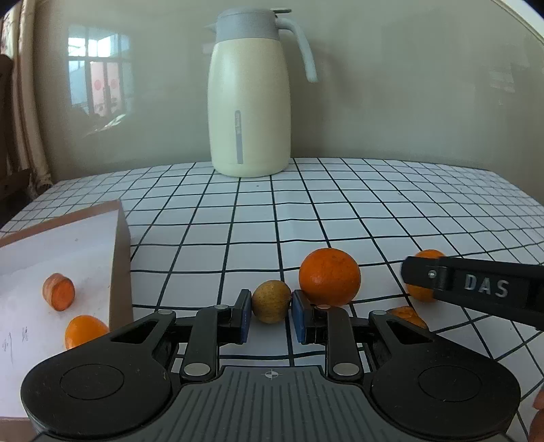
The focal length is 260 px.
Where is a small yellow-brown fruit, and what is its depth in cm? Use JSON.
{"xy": [271, 301], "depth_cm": 14.0}
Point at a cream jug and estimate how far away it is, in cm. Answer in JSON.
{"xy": [250, 112], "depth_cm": 32.9}
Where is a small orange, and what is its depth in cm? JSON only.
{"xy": [85, 332], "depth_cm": 11.0}
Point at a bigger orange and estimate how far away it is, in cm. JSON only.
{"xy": [329, 281], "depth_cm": 15.1}
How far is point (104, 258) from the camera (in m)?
0.210
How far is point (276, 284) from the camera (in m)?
0.148
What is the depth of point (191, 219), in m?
0.279
